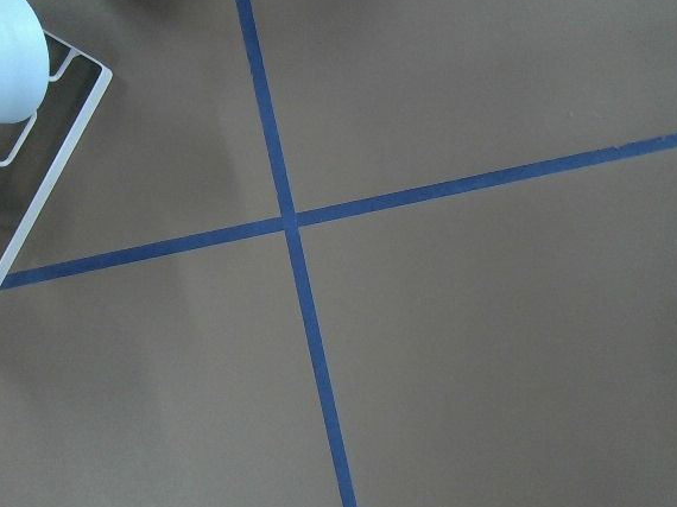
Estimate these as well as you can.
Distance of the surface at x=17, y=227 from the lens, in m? 0.382 meters or so.
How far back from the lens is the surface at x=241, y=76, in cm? Depth: 38.1 centimeters.
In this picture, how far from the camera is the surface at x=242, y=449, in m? That's 0.391 meters.
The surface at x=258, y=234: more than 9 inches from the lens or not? Yes.
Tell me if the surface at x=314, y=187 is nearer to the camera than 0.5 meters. Yes.
